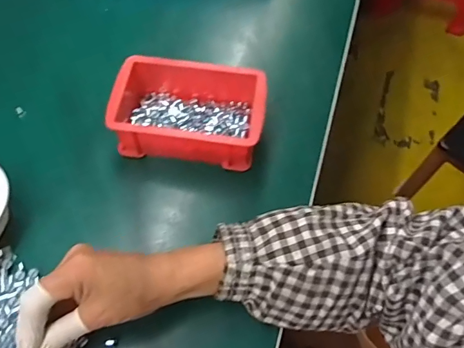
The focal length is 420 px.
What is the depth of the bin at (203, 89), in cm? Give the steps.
Edges: (107, 103), (264, 124)
Real size ≈ 16.5 cm
Apparent size = √((264 − 107)² + (124 − 103)²) = 158 px
Distance from the camera = focal length × real size / apparent size = 420 × 16.5 / 158 = 43.9 cm
